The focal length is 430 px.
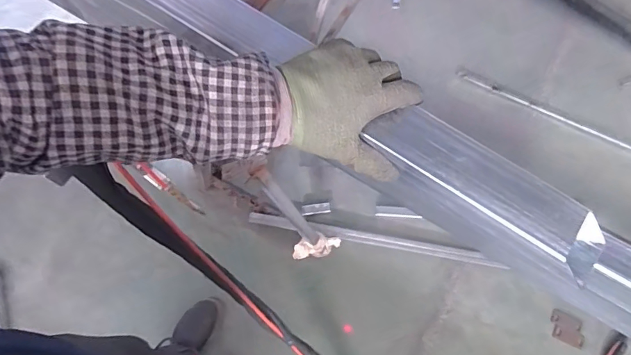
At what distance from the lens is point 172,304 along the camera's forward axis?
131.4 cm

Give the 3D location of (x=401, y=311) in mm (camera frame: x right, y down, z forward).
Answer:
(257, 397, 1237)

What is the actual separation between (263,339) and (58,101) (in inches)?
43.57

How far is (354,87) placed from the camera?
38.8 cm

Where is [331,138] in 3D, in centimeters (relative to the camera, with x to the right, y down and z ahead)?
(1.7, -3.6, 40.1)

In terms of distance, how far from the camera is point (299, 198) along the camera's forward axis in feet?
4.595

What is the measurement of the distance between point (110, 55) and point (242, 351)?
1.118 meters

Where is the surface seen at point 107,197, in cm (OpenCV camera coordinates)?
(-30.4, 3.1, 66.8)

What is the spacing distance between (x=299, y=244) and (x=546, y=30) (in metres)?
1.170

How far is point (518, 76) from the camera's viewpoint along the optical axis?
1451 millimetres

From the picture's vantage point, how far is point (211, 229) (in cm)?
136.4

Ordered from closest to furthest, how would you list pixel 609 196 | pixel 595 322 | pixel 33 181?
pixel 595 322, pixel 609 196, pixel 33 181

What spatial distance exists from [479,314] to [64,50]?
3.956ft

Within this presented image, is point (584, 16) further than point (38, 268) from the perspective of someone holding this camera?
Yes

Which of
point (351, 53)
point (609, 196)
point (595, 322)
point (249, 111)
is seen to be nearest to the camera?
point (249, 111)

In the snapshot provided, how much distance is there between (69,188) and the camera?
1.451 meters

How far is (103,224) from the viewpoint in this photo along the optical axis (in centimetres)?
140.9

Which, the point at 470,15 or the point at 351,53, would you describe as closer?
the point at 351,53

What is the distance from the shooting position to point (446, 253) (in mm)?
1252

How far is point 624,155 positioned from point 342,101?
134.4 centimetres

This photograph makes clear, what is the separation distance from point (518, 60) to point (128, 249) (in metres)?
1.440

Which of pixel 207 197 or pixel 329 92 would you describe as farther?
pixel 207 197

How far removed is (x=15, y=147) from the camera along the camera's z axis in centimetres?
31.9
